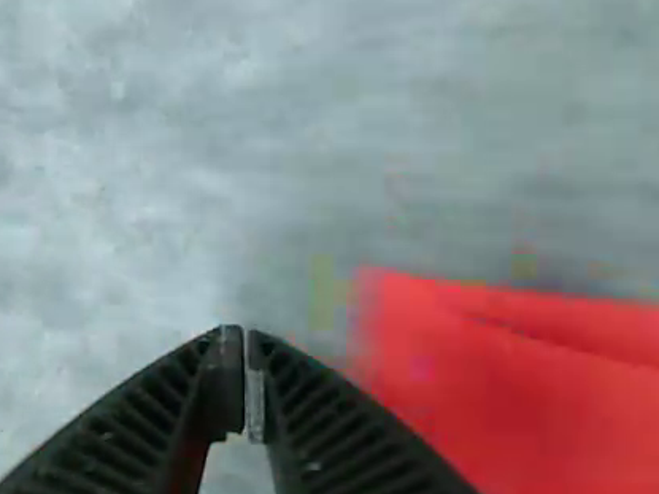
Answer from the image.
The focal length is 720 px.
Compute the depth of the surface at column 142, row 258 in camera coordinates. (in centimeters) The surface at column 142, row 258 sits about 12.4 centimeters away.
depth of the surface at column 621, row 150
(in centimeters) Looks like 12.9 centimeters.
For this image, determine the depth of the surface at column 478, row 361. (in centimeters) Looks like 13.2 centimeters.
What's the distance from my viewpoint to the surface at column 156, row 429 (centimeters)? It's 9.9 centimeters away.
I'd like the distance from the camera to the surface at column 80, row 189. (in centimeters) The surface at column 80, row 189 sits about 11.9 centimeters away.
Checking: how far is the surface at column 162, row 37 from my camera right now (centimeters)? Around 11.4 centimeters.
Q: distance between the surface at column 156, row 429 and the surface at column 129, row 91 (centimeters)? They're about 5.4 centimeters apart.
